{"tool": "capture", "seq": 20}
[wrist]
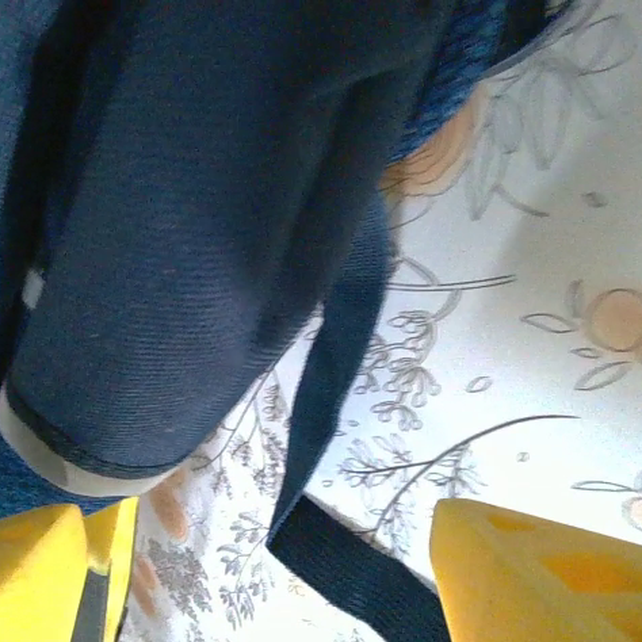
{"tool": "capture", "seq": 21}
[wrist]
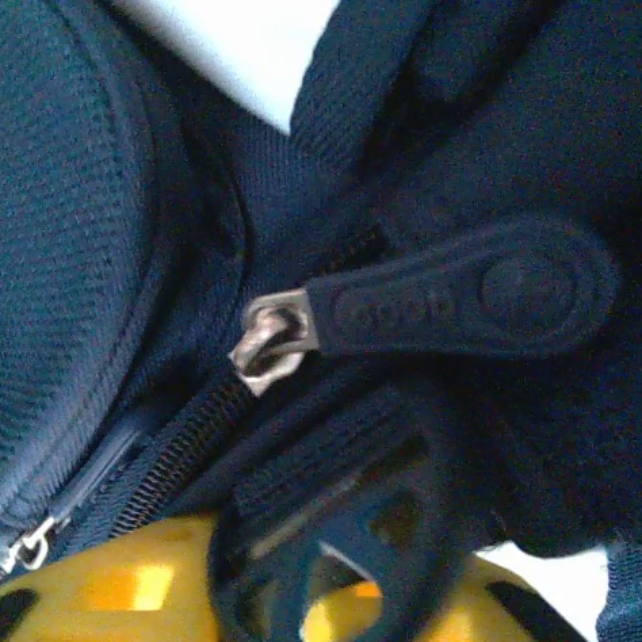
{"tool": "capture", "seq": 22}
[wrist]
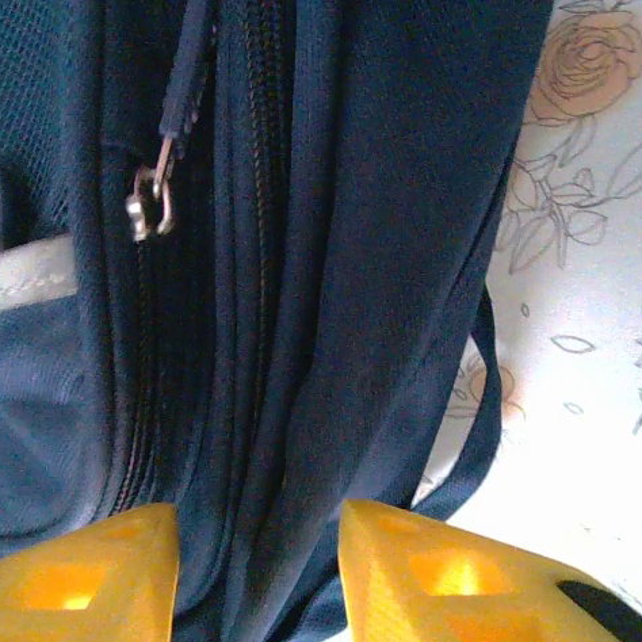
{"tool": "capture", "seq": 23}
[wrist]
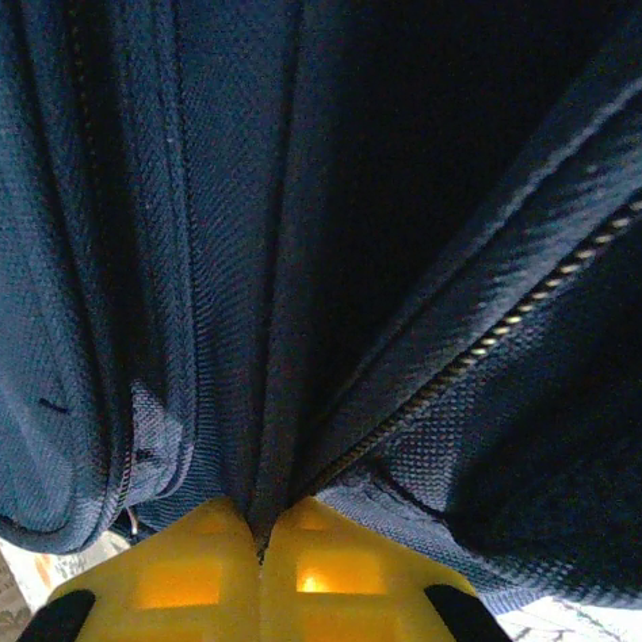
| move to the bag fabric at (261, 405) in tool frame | Right by 0 millimetres; up by 27 millimetres; back by 2 millimetres. |
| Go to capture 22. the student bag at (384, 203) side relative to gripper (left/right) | Right. |
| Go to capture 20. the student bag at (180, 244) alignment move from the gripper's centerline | Left by 11 millimetres; up by 50 millimetres. |
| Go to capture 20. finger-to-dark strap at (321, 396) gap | 78 millimetres. |
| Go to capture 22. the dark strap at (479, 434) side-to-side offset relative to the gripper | Right by 66 millimetres. |
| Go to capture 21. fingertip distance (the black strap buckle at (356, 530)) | 31 millimetres. |
